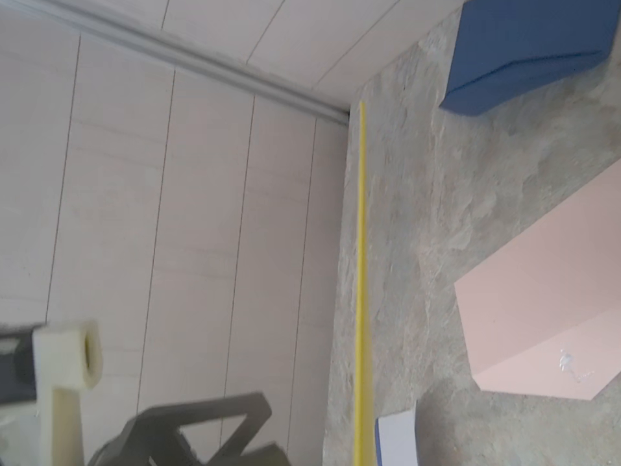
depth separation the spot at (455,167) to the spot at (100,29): 18.2 centimeters.
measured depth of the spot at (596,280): 35.6 centimeters.
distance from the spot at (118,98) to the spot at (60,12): 12.2 centimeters.
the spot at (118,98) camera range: 74.6 centimeters.
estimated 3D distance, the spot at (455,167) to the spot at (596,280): 23.3 centimeters.
